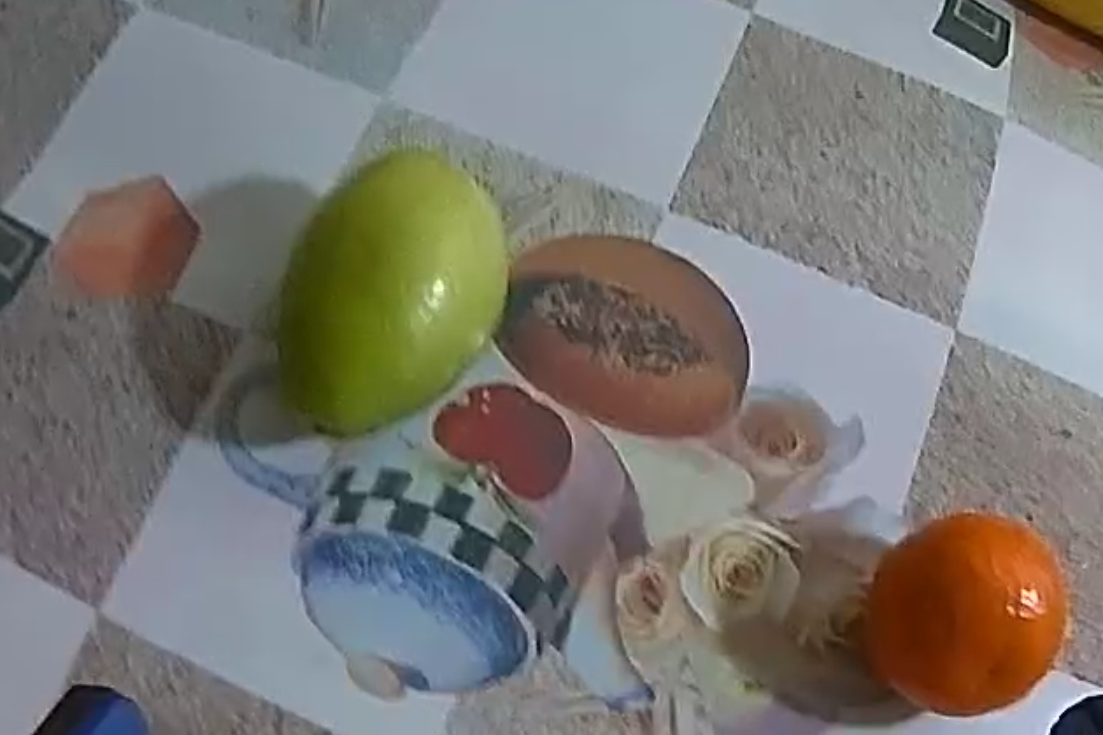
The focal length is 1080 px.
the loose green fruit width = 5 centimeters
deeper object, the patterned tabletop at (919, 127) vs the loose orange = the patterned tabletop
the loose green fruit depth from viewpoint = 18 centimeters
